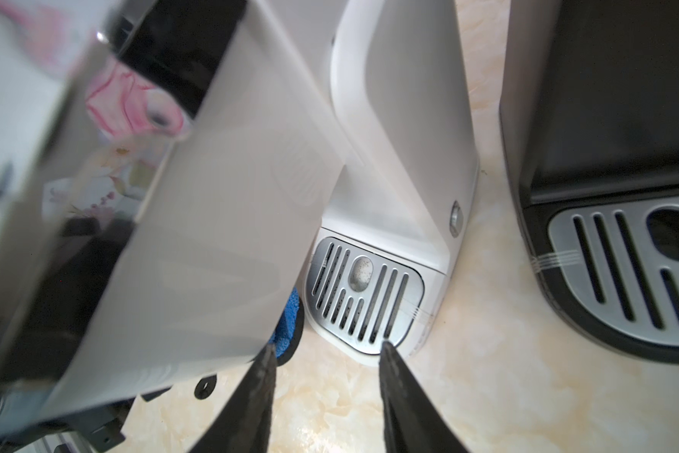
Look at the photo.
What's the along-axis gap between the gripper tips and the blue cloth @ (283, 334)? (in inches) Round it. roughly 3 inches
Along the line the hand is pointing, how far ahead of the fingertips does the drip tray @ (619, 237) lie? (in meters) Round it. roughly 0.06 meters
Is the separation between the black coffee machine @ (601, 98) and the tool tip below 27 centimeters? yes
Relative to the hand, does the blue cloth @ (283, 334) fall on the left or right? left
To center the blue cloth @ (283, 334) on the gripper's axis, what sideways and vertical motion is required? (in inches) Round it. left: 1 inch, then down: 3 inches
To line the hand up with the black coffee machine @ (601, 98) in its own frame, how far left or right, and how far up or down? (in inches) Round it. right: 4 inches, then up: 3 inches
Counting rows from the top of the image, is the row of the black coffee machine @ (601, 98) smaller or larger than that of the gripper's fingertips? smaller
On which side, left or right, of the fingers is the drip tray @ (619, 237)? right
